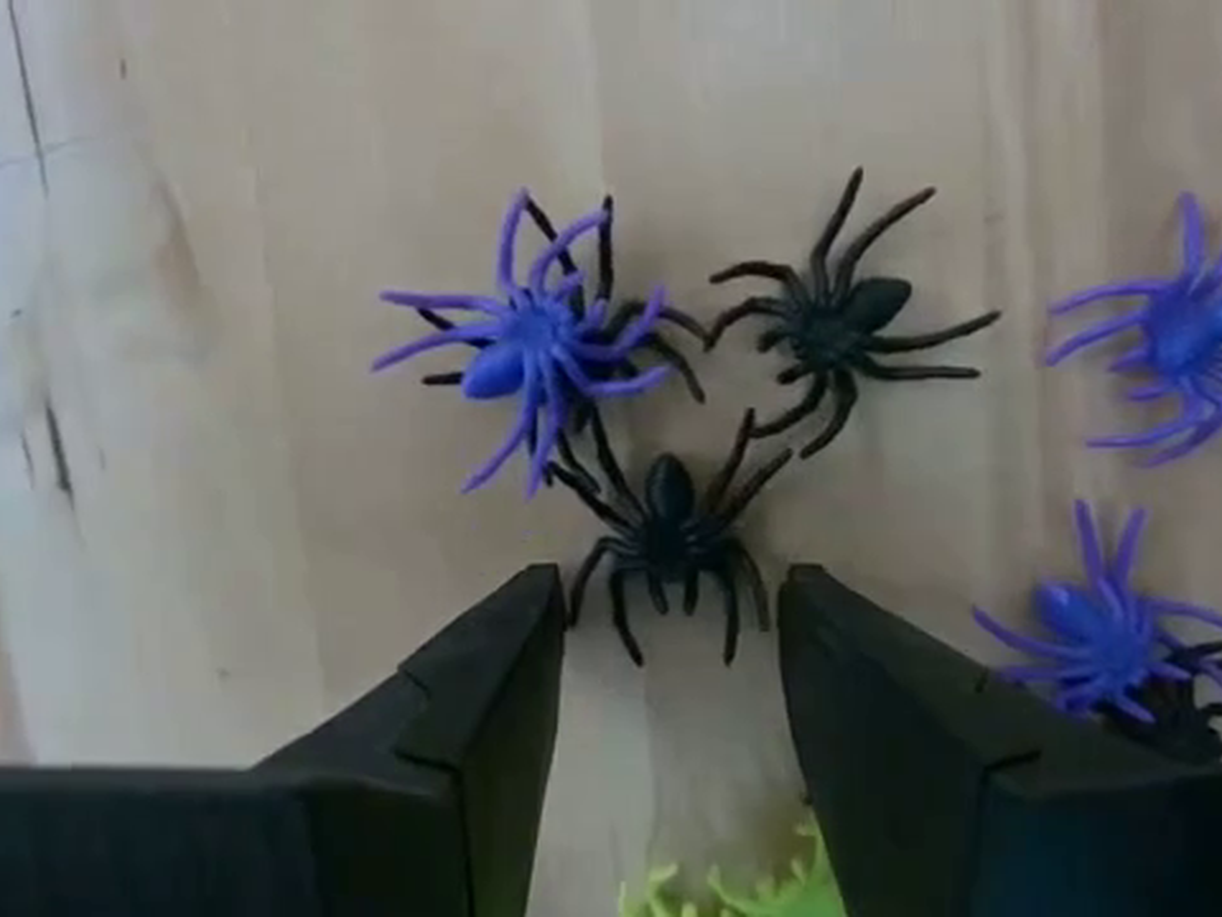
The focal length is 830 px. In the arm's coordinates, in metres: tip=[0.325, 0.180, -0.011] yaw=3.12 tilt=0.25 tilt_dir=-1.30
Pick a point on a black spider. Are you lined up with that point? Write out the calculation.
Black spider: at (668, 526)
Going straight down, the gripper lands at: (679, 609)
Gap right in the image ~ -0.002 m
Gap up in the image ~ 0.012 m
Image right, in the arm's axes = (cos(yaw), sin(yaw)) = (cos(3.12), sin(3.12)) = (-1.000, 0.022)
Image up, in the arm's axes = (-sin(yaw), cos(yaw)) = (-0.022, -1.000)
Move = gap right * image right + gap up * image up = -0.002 * (-1.000, 0.022) + 0.012 * (-0.022, -1.000) = (0.002, -0.012) m
New position = tip + move = (0.325, 0.180) + (0.002, -0.012) = (0.327, 0.168) m
Length of the move = sqrt(0.002**2 + (-0.012)**2) = 0.012 m
Lined up (within 0.02 m)? 0.012 < 0.02, so yes
